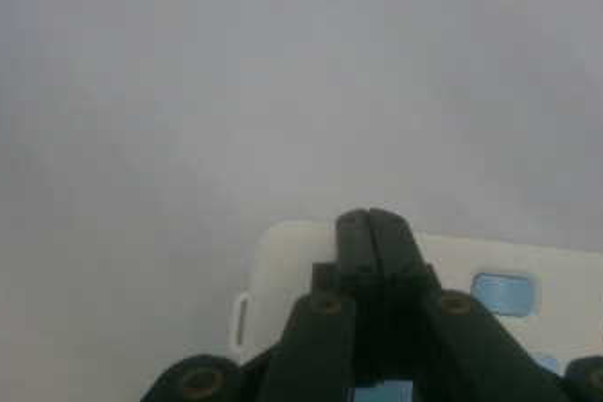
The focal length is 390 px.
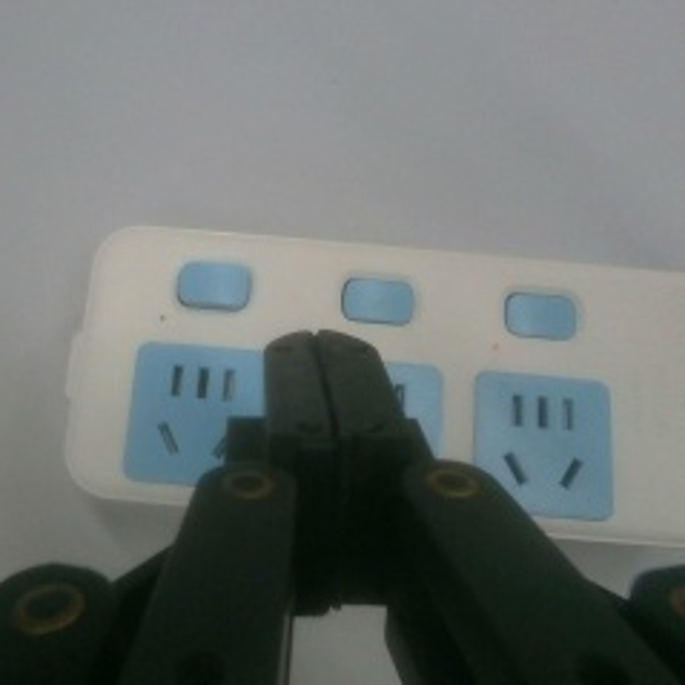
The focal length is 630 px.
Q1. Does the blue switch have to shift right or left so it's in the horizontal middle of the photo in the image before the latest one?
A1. Left.

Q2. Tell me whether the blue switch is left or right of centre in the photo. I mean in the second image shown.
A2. Left.

